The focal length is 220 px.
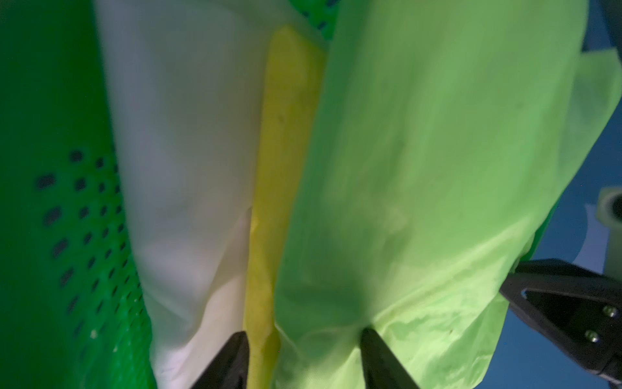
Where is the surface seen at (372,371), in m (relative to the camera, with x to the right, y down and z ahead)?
(0.022, 0.055, 0.074)

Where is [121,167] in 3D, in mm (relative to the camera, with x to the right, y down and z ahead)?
(-59, -9, 68)

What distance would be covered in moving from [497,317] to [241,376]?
198 millimetres

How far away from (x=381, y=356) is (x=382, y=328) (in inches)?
1.43

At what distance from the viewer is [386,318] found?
10.4 centimetres

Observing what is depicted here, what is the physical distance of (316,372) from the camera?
89 mm

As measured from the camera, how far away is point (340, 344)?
0.292 ft

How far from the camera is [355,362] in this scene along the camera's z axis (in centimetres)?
9.4

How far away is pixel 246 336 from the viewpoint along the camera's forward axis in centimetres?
8.8

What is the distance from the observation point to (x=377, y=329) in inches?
4.00

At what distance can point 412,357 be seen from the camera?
0.128m

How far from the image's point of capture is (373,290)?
0.094 m

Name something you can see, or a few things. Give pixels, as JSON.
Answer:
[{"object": "white sheet", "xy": [185, 135]}]
